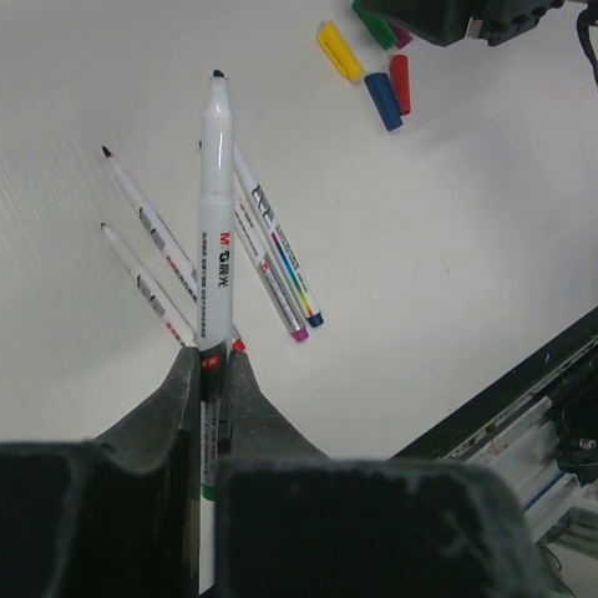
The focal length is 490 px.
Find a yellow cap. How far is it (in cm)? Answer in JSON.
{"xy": [330, 37], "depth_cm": 32.5}
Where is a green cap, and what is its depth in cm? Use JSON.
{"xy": [385, 42], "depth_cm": 34.8}
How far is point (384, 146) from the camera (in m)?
0.344
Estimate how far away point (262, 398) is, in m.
0.102
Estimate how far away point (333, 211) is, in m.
0.322
